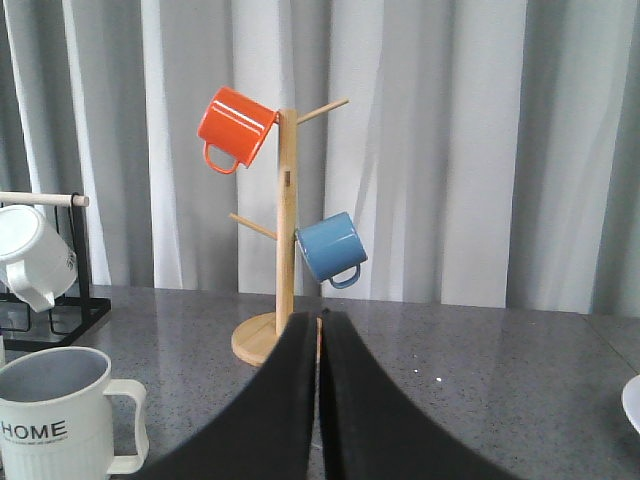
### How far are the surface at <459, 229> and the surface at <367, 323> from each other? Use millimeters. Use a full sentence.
Measured point to point, the surface at <459, 229> and the surface at <367, 323> are 193mm apart.

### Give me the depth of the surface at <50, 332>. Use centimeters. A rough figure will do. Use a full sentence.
From the lens, the surface at <50, 332> is about 63cm away.

